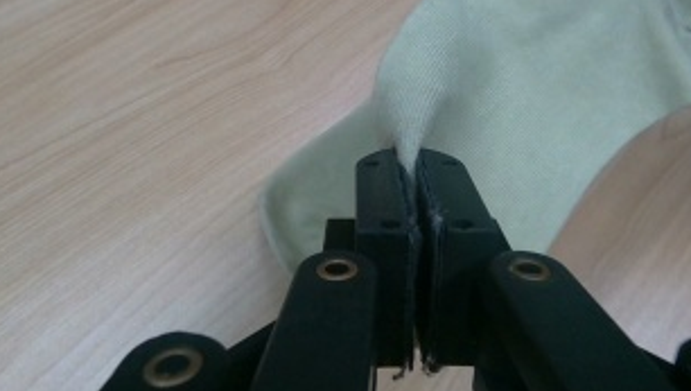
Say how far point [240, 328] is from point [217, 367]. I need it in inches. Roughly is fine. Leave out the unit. 6
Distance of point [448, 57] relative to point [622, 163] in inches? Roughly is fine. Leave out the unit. 7
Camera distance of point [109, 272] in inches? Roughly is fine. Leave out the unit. 9
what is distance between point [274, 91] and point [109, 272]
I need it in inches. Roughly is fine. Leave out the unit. 5
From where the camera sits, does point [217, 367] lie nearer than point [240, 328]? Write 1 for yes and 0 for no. 1
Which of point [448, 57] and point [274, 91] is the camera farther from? point [274, 91]
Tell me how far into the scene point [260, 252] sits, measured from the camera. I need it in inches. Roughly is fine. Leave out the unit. 9
